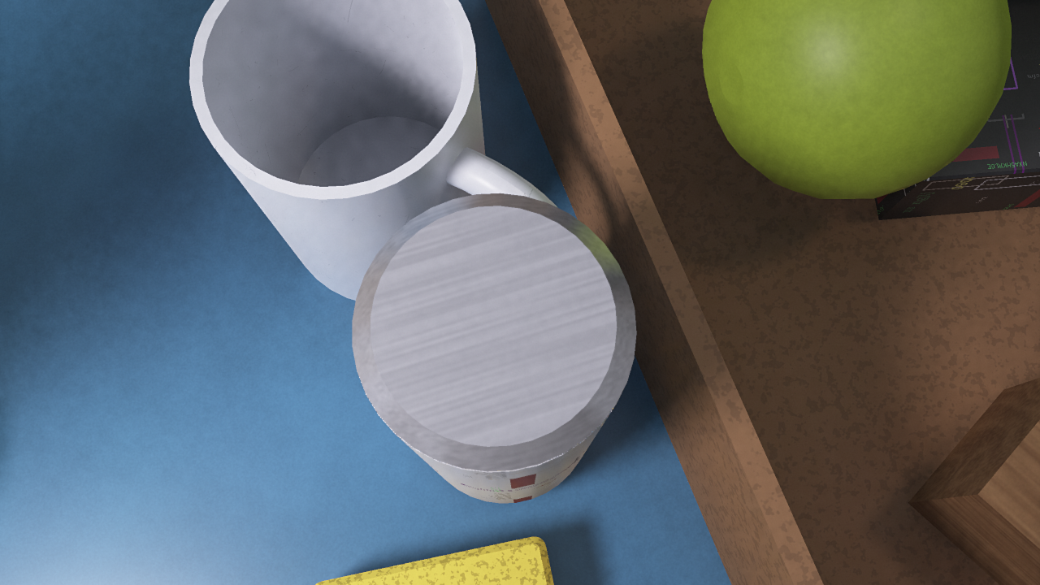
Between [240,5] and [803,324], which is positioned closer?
[240,5]

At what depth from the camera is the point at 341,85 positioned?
0.306 meters

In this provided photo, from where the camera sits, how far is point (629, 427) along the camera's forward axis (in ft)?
1.019

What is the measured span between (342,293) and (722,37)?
5.54 inches

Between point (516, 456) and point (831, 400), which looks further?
point (831, 400)

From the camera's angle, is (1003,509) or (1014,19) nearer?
(1003,509)

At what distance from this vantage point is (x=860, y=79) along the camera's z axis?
0.763 ft

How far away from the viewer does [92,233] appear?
32.7 centimetres

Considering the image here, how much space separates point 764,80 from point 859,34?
0.082ft

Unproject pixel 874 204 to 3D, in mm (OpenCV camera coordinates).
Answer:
(116, -29, 326)

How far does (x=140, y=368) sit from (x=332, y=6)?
132 millimetres

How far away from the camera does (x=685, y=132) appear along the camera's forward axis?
332 millimetres

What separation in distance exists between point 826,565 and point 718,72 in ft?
0.488

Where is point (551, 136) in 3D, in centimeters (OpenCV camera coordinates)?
(1.0, -5.0, 31.9)

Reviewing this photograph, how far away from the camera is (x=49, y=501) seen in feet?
1.002

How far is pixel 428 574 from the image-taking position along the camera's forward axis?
0.908 feet

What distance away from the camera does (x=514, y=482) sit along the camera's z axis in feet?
0.687
